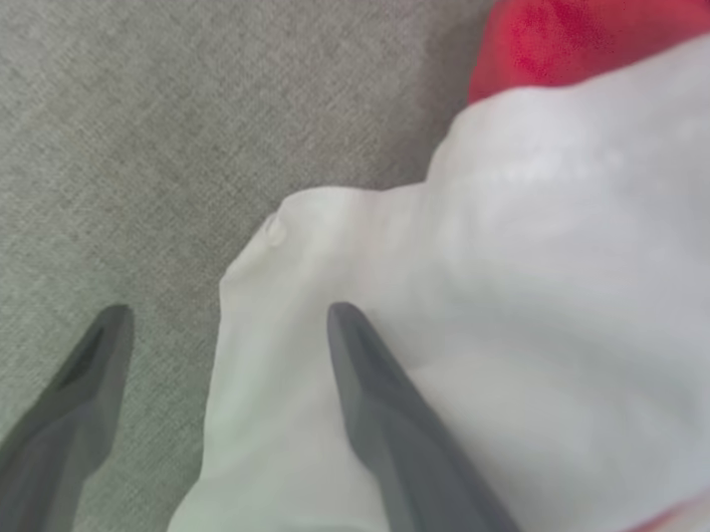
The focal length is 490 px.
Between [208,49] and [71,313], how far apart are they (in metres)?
0.075

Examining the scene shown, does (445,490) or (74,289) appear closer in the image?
(445,490)

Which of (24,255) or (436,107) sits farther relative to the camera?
(436,107)

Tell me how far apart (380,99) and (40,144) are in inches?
3.40

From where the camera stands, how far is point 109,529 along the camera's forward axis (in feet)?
0.401

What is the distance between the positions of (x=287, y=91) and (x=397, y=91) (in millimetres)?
28

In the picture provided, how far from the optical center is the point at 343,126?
128 mm

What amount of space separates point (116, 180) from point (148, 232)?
15 millimetres

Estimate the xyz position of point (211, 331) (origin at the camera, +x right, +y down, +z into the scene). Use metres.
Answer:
(-0.037, 0.017, 0.124)

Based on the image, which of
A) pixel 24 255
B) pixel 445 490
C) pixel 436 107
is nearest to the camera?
pixel 445 490

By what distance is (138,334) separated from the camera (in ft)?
0.393

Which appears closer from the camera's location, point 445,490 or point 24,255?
point 445,490

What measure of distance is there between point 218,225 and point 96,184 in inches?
1.28

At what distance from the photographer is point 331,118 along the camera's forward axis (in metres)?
0.127

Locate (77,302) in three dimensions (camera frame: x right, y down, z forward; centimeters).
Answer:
(-7.0, 0.9, 11.6)

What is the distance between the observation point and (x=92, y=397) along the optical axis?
7.4 cm

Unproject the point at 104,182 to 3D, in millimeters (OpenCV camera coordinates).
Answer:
(-62, -22, 115)

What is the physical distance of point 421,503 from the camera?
6.8 cm

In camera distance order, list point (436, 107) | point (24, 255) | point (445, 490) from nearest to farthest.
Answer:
point (445, 490) < point (24, 255) < point (436, 107)

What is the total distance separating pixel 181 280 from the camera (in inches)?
4.78

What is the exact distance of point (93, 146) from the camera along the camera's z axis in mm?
114

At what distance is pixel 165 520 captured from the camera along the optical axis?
126 mm
